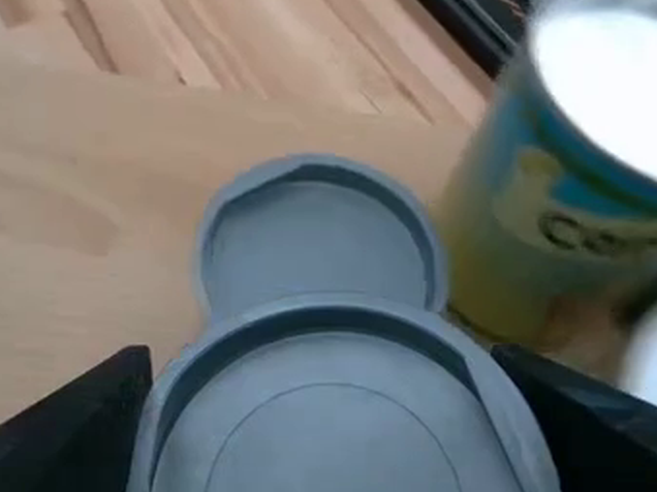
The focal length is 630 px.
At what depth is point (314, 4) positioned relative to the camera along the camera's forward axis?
1.642 ft

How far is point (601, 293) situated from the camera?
173mm

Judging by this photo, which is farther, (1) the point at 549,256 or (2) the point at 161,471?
(1) the point at 549,256

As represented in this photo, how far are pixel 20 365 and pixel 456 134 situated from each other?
189 millimetres

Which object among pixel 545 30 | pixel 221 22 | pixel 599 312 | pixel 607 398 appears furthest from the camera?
pixel 221 22

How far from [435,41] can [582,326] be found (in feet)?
1.171

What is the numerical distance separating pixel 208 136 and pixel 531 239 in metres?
0.132

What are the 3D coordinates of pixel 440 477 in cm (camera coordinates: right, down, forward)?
(1.6, 3.3, 9.0)

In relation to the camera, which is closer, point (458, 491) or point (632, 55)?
point (458, 491)

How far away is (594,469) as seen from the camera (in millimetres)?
81

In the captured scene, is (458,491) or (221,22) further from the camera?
(221,22)

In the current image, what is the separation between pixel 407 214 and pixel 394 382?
9.2 cm

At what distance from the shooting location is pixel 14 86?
0.240 m

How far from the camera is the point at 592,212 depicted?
148 millimetres

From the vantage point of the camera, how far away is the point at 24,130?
0.761 feet

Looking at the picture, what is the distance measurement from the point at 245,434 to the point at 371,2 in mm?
475

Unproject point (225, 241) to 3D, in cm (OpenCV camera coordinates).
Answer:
(-2.8, -0.1, 16.7)

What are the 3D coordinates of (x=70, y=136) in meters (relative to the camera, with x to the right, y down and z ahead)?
(-0.099, -0.042, 0.234)

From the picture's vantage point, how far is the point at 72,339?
0.199 m

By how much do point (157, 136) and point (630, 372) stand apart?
0.600ft

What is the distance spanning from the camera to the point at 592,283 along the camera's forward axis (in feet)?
0.555

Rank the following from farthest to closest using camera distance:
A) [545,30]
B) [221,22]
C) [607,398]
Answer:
[221,22] > [545,30] > [607,398]

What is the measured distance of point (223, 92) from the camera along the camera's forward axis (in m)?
0.254
